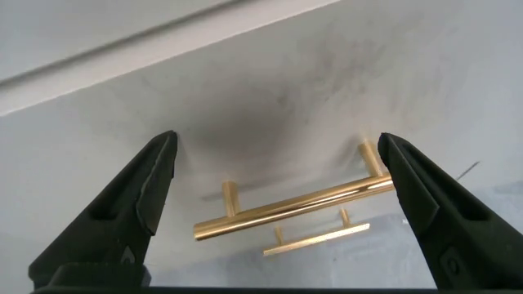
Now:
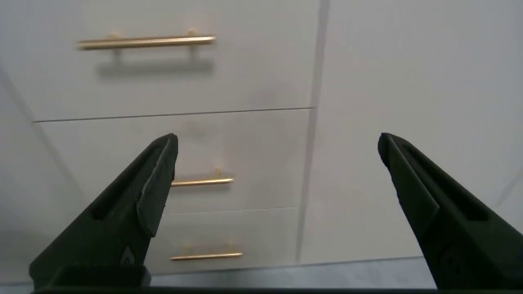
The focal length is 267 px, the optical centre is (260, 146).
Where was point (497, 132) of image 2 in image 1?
out of view
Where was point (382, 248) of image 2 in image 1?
out of view
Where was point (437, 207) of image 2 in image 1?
on the gripper
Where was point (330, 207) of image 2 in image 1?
out of view
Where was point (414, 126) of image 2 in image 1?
out of view
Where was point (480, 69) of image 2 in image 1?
out of view
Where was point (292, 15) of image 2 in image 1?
out of view
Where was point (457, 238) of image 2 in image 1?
on the gripper
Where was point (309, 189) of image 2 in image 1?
out of view
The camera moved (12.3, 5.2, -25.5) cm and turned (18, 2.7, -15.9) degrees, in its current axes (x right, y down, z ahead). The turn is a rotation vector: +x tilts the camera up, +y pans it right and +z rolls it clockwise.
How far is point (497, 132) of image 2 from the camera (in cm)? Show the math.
Match in image 1: out of view, so can't triangulate
Estimated depth ≈ 40.9 cm
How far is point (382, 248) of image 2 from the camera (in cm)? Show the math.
Match in image 1: out of view, so can't triangulate
Estimated depth ≈ 63.7 cm
